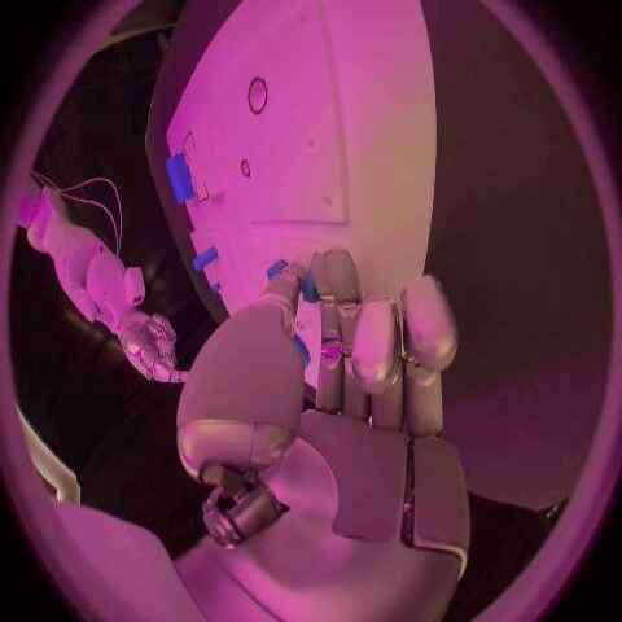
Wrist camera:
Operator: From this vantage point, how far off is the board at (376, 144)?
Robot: That's 2.9 in.
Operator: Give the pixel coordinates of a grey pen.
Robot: I can't find the grey pen in this picture.
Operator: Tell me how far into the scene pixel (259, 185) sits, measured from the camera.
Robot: It's about 5.0 in away.
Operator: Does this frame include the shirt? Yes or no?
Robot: no
